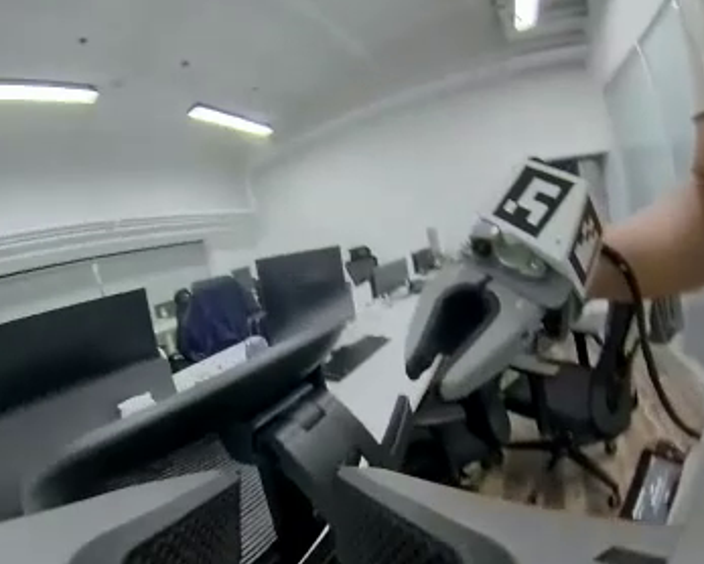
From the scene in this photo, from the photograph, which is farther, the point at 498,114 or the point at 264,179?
the point at 264,179

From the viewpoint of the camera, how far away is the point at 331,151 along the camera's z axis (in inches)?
177.76

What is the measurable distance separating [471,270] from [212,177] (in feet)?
16.58

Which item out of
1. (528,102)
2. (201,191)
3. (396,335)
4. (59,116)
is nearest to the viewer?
(396,335)

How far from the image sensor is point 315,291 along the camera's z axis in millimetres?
1310

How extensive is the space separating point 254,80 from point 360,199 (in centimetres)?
217.2

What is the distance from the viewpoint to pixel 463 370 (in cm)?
22.2

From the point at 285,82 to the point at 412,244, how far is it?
9.284 feet

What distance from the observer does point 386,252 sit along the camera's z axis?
4426 mm

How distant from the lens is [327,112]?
4.42 metres

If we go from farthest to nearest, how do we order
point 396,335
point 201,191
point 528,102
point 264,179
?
point 264,179 > point 201,191 > point 528,102 > point 396,335

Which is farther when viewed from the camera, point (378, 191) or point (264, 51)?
point (378, 191)

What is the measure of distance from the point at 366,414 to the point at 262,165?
4.98 m

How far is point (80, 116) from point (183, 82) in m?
1.32

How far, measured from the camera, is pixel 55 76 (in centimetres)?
181.8

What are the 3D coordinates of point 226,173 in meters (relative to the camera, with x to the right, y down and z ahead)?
(-2.036, -1.871, 4.728)

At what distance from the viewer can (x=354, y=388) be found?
1081 mm

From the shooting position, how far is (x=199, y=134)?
424.0 centimetres

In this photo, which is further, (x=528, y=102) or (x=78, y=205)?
(x=528, y=102)

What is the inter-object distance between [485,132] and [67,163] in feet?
16.77

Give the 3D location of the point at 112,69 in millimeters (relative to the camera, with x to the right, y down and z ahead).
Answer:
(-2283, -2277, 2215)

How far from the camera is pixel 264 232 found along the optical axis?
5.14 m

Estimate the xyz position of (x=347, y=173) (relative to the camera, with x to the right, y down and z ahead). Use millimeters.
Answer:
(-29, -1603, 4472)
